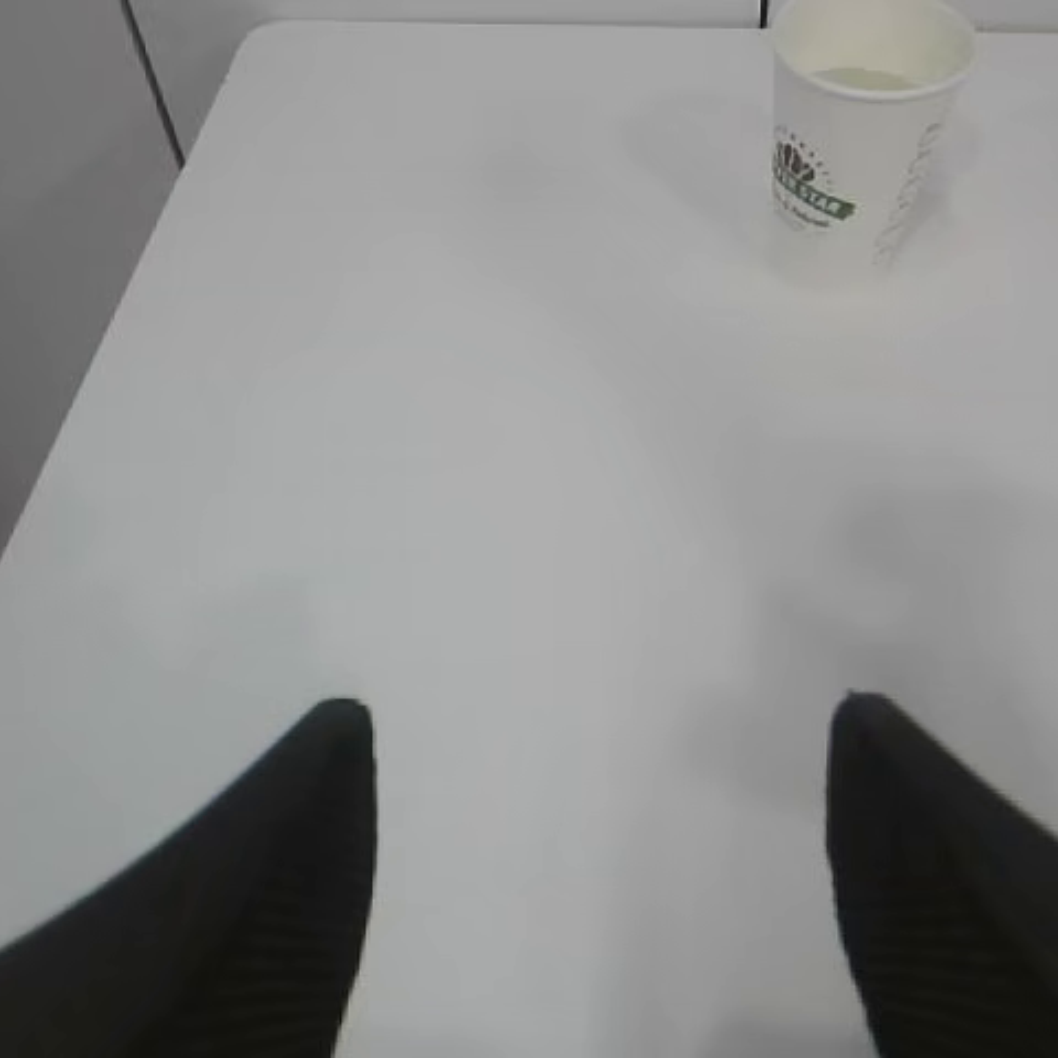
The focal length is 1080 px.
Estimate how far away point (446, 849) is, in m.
0.354
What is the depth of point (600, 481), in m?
0.451
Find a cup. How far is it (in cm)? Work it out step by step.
Position in the image: (869, 133)
Edges: (772, 135), (937, 135)
Size in pixels = 937 - 772 = 165 px
Actual size ≈ 6.9 cm
Depth = focal length × actual size / size in pixels = 1080 × 6.9 / 165 = 45.2 cm
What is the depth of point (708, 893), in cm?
34.4
